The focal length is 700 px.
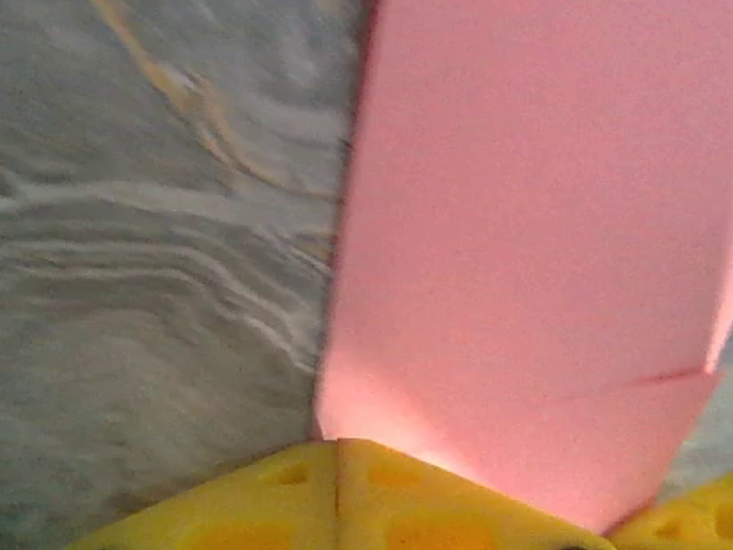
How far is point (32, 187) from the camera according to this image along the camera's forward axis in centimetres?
5.9

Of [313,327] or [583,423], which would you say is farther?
[583,423]

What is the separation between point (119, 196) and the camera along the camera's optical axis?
6.4cm

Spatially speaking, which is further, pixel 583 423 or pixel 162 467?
pixel 583 423

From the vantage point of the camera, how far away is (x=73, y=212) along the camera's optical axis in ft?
0.204

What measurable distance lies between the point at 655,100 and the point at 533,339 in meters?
0.042

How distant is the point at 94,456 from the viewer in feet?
0.243

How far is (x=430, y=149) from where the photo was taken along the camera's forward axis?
0.278ft

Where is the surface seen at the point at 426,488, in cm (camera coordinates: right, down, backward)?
(0.6, 2.3, -7.8)

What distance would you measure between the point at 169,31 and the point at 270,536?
0.051 m

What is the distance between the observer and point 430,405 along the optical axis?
0.105m

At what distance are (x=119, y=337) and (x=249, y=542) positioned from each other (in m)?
0.025

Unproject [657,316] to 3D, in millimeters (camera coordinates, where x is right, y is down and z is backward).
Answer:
(55, 8, -136)

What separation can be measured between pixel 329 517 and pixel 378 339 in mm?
27

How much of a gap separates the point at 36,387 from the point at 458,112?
56mm

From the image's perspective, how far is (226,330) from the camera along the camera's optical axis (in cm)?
7.8

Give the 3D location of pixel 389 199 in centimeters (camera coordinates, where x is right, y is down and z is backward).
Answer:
(0.3, -0.9, -8.4)

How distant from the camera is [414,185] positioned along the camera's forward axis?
85mm

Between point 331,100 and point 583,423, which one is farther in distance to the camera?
point 583,423

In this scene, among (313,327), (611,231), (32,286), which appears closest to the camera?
(32,286)

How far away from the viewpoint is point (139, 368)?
0.073 meters

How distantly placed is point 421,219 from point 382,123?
1.5 centimetres

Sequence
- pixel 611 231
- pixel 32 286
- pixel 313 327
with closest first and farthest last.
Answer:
pixel 32 286
pixel 313 327
pixel 611 231
